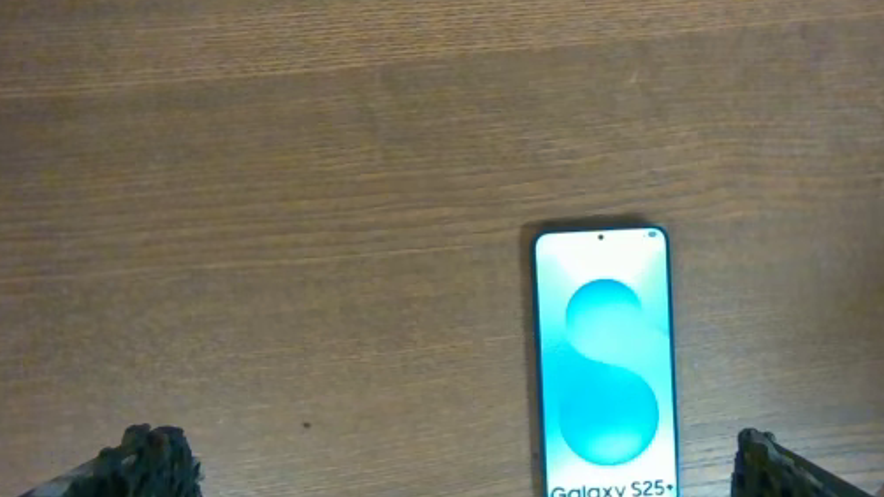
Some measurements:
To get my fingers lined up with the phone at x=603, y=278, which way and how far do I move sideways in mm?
71 mm to the right
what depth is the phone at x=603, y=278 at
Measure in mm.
311 mm
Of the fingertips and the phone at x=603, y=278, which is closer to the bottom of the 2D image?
the fingertips
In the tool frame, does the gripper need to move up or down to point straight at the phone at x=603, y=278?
down
